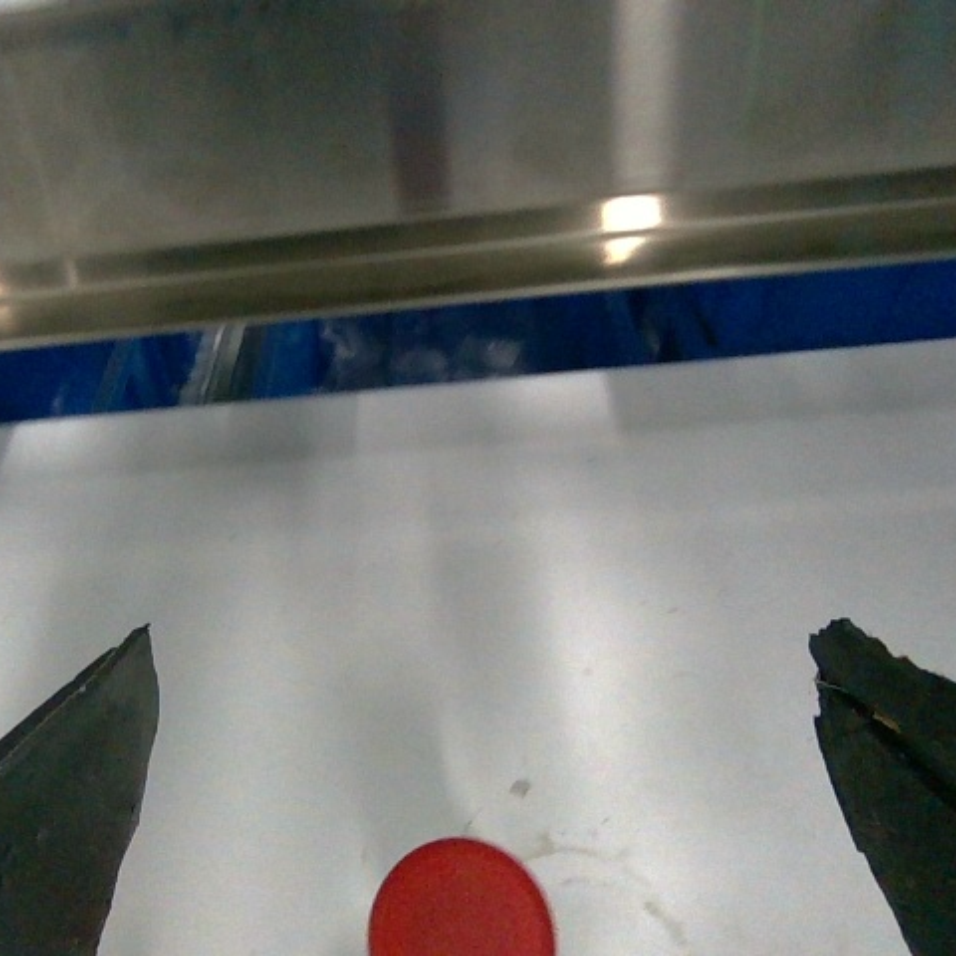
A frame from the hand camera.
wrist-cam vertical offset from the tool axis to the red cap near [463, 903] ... 9cm down.
